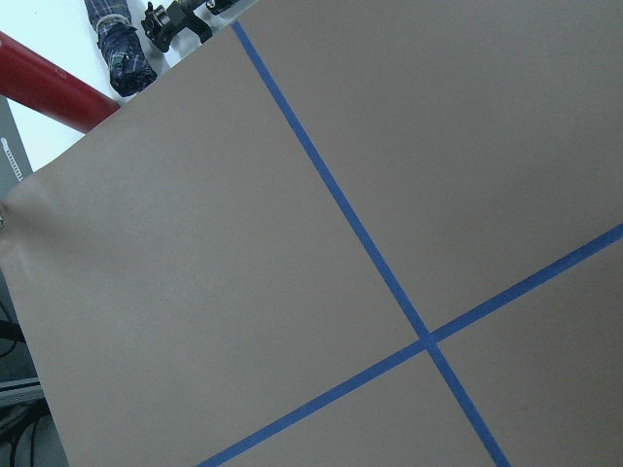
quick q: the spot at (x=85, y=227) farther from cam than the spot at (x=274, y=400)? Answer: yes
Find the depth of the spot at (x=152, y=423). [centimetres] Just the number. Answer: 46.4
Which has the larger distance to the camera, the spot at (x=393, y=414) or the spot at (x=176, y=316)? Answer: spot at (x=176, y=316)
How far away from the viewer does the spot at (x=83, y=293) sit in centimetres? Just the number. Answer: 51.4
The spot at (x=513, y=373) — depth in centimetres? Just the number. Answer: 37.4
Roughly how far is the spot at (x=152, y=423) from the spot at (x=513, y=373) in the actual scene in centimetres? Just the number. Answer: 35.2
